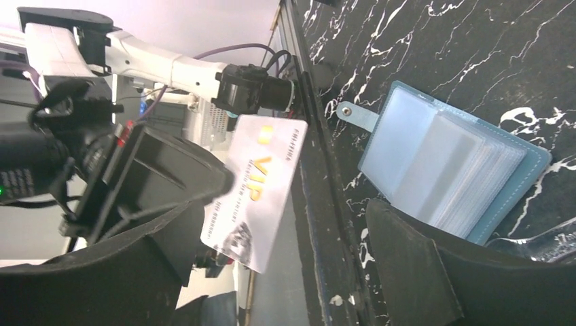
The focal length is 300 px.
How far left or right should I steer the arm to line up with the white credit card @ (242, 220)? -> It comes to 24 millimetres left.
